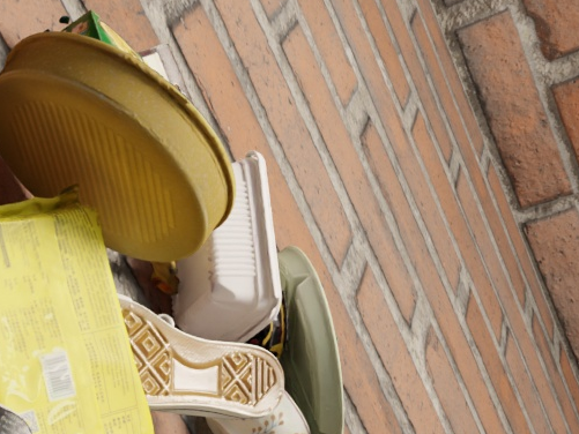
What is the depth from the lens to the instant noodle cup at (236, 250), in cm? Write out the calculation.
Edge pixels: (249, 152), (248, 341)
Physical size across the view ≈ 18.1 cm
Size in pixels = √((249 - 248)² + (341 - 152)²) = 189 px
Focal length ≈ 1060 px
Distance = focal length · physical size / size in pixels = 1060 · 18.1 / 189 = 101.5 cm
